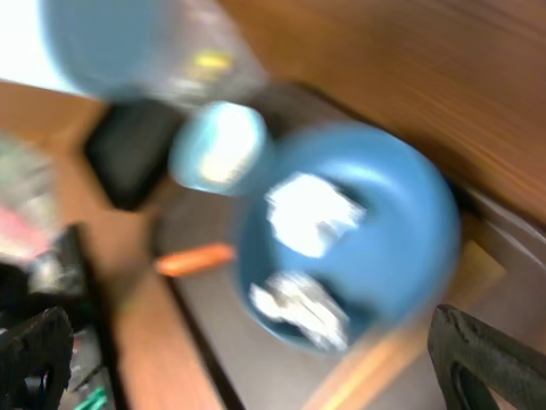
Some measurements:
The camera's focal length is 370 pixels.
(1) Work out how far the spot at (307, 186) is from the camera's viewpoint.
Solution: 38.6 cm
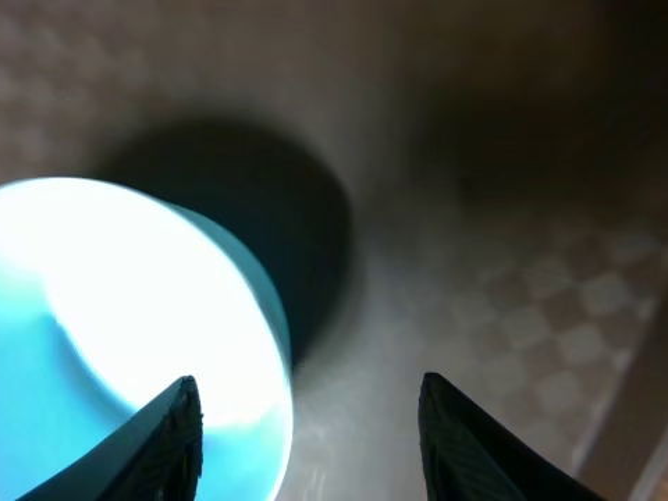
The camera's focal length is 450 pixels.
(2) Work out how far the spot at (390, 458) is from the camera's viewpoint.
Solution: 16.2 cm
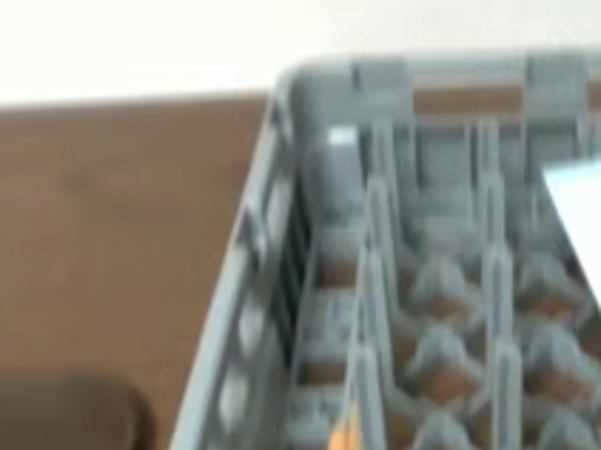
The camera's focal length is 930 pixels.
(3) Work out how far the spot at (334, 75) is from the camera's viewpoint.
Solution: 49.5 cm
